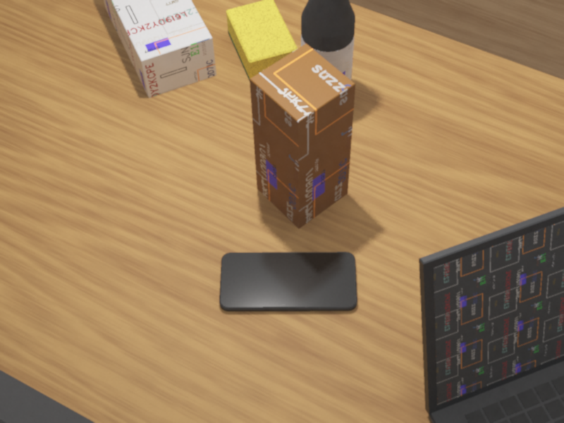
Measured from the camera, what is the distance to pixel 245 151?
1.08 meters

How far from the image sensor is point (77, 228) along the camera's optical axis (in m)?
1.02

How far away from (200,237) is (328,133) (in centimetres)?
19.8

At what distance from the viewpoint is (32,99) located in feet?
3.72

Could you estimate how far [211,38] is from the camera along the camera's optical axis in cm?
109.6

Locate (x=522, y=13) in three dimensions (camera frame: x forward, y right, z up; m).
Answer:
(1.538, 0.403, 0.333)

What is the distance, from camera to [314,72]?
900 mm

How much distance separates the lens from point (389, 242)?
39.63 inches

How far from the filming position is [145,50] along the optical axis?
1.09 m

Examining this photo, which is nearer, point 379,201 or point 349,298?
point 349,298

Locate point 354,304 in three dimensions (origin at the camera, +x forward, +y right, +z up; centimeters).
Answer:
(95.5, 7.6, -9.7)

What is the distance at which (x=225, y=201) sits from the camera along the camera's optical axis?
3.415 feet

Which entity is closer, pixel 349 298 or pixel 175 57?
pixel 349 298

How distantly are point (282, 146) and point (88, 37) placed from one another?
40.2cm

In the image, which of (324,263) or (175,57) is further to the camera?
(175,57)

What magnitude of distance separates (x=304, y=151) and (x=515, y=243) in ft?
0.77

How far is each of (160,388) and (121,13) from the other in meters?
0.47
